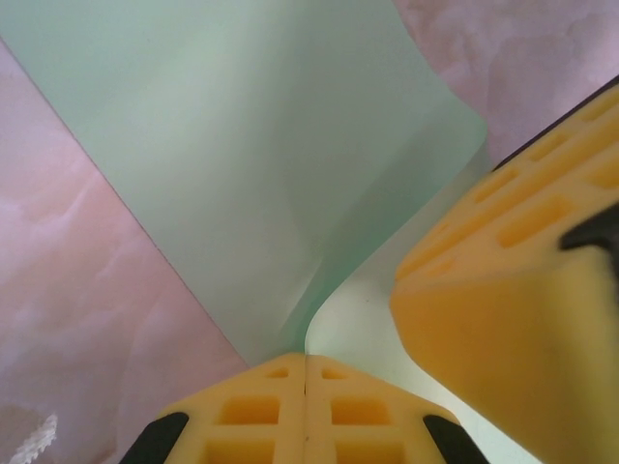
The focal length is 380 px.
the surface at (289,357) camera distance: 8.9 cm
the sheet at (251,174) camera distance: 9.8 cm
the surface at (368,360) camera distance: 10.4 cm
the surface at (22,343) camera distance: 8.1 cm
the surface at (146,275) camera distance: 8.9 cm
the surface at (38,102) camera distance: 8.4 cm
